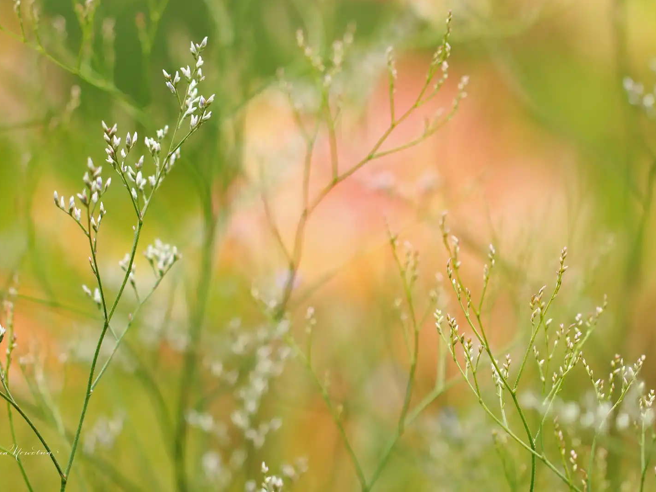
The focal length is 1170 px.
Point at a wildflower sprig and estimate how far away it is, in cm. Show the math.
Pixel: (328, 125)
Edge pixels: (281, 313), (450, 14)
Apparent size = √((450 − 281)² + (313 − 14)²) = 343 px
Actual size ≈ 12.0 cm
Depth = focal length × actual size ÷ apparent size = 1170 × 12.0 ÷ 343 = 40.9 cm
